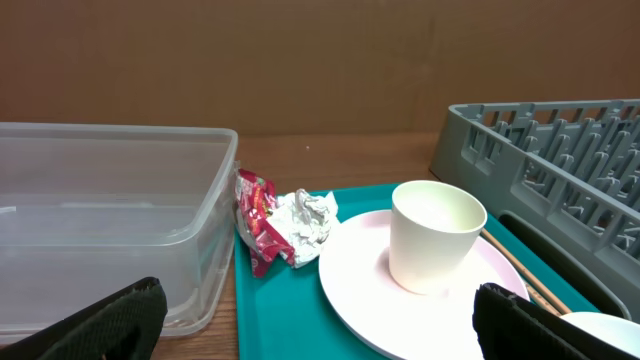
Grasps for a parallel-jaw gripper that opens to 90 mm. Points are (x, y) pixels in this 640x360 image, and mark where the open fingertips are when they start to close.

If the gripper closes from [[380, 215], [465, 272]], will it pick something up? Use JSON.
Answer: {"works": true}

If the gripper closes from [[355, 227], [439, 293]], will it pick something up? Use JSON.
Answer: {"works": false, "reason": "slips"}

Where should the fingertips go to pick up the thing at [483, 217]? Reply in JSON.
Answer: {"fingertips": [[381, 216], [486, 246]]}

